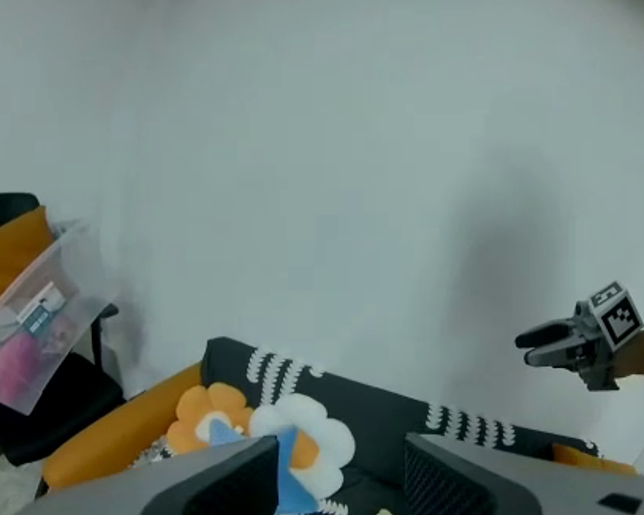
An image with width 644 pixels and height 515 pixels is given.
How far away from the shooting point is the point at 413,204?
0.624 meters

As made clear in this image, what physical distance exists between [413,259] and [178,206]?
853 mm

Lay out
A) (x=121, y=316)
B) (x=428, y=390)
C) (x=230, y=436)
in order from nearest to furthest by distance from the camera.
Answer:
1. (x=230, y=436)
2. (x=428, y=390)
3. (x=121, y=316)

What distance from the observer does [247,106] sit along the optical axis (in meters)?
0.769

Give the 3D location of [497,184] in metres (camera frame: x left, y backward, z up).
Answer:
(-0.457, -0.557, 0.220)

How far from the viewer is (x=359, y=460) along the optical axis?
1.820 ft

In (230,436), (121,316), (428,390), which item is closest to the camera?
(230,436)

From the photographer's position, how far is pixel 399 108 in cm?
63.2

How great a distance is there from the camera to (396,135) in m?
0.635

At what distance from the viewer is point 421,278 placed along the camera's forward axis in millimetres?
618

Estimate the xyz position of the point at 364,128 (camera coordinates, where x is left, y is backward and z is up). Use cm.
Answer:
(-11.4, -66.1, 36.8)

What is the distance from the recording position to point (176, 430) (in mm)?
536

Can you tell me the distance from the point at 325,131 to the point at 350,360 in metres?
0.691

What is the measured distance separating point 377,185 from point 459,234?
25.6 centimetres

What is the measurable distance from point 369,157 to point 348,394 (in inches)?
27.33

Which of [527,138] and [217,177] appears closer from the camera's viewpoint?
[527,138]

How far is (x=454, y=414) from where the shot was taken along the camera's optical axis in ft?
1.817

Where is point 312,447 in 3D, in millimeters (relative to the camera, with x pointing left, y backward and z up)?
(36, -535, -533)

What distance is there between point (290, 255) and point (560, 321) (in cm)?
67.8

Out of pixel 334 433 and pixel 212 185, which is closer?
pixel 334 433

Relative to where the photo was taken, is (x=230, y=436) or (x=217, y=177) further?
(x=217, y=177)

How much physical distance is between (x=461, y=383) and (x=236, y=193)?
0.929 metres

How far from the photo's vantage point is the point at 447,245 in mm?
598
